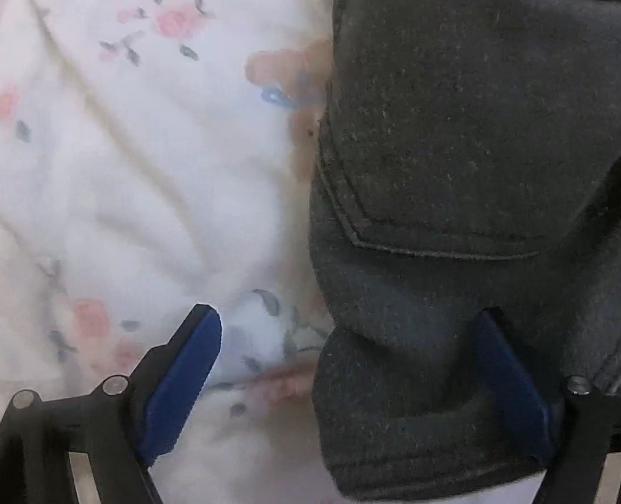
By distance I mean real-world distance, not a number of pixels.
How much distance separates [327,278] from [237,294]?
0.036 metres

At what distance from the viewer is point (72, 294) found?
0.116 m

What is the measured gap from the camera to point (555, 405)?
60 millimetres

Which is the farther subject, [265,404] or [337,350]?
[265,404]

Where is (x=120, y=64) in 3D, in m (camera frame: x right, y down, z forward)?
(-0.079, -0.072, 0.117)

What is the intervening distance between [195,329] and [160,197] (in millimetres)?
51

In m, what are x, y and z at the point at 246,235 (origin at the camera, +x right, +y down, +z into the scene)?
(-0.022, -0.006, 0.125)

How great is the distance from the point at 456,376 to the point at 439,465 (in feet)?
0.096

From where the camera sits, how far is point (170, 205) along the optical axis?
0.121 m

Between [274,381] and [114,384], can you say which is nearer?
[114,384]

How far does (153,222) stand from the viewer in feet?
0.395

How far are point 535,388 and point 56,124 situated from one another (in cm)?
17.8

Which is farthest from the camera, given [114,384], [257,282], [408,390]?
[257,282]

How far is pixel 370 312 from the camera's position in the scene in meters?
0.104

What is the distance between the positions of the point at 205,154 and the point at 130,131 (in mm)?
32

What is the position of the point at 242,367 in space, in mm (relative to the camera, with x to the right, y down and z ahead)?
(-26, 43, 129)

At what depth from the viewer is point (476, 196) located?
0.294ft

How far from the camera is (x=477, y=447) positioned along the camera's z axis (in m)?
0.079

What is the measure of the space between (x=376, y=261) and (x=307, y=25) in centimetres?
10.2

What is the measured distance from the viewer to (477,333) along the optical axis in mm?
99

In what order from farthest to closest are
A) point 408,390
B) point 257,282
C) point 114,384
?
point 257,282 > point 408,390 > point 114,384

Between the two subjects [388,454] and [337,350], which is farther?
[337,350]

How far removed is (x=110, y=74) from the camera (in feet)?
0.382
